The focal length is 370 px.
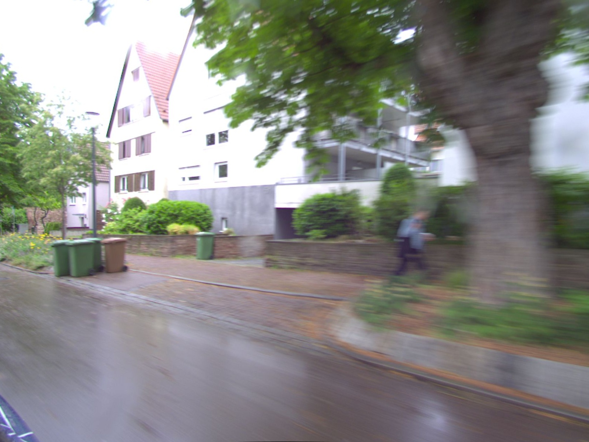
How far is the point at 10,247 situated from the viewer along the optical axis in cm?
1628

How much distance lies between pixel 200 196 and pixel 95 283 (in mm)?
12008

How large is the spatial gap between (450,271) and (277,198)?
1017 centimetres

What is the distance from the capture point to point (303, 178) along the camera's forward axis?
18306 mm

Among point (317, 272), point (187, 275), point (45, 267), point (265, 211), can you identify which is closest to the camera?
point (317, 272)

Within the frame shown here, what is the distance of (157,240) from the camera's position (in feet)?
50.9

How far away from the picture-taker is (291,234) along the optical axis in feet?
58.3

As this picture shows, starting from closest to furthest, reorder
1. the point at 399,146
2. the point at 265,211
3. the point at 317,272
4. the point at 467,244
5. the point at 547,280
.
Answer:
the point at 547,280 → the point at 467,244 → the point at 317,272 → the point at 265,211 → the point at 399,146

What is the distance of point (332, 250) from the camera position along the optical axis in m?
9.76

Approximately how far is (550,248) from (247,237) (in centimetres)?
1262

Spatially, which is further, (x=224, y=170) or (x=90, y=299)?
(x=224, y=170)

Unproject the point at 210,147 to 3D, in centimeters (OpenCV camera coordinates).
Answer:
(-478, -409, 2083)

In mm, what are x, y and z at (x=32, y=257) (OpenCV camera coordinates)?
(-9655, 1302, 13323)

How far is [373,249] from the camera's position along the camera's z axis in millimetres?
9015

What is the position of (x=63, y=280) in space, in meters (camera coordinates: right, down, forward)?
(-6.71, 1.69, 10.52)

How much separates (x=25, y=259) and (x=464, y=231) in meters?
15.1

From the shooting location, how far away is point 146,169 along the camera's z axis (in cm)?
2613

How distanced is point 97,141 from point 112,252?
5.76m

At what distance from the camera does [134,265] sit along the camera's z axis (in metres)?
13.3

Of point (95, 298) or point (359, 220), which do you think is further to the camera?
point (95, 298)

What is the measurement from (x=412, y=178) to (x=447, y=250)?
386 cm

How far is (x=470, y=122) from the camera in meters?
4.27

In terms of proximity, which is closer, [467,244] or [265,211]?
[467,244]
